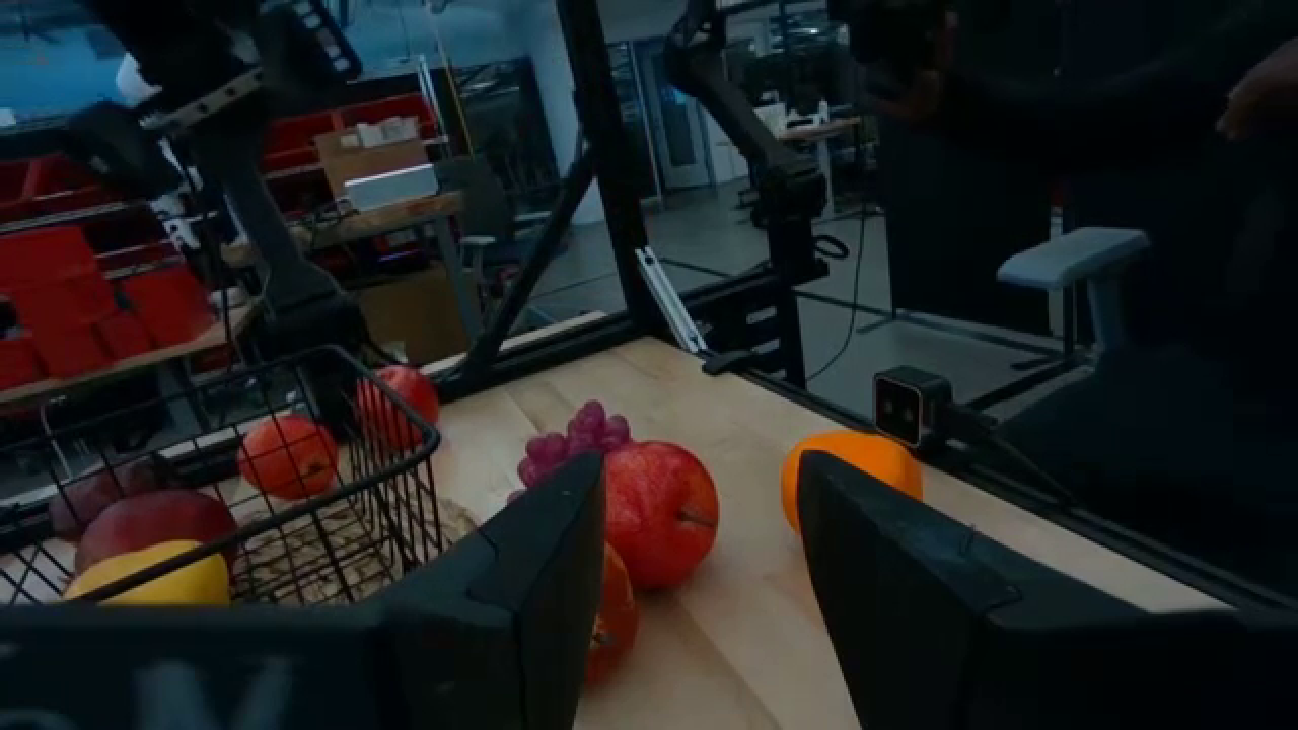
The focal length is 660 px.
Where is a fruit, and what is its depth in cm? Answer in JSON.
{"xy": [664, 509], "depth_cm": 35.7}
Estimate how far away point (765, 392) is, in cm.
61.4
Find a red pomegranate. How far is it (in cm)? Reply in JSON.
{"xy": [291, 449], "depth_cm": 57.2}
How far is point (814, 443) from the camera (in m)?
0.403
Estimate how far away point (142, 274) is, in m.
2.033
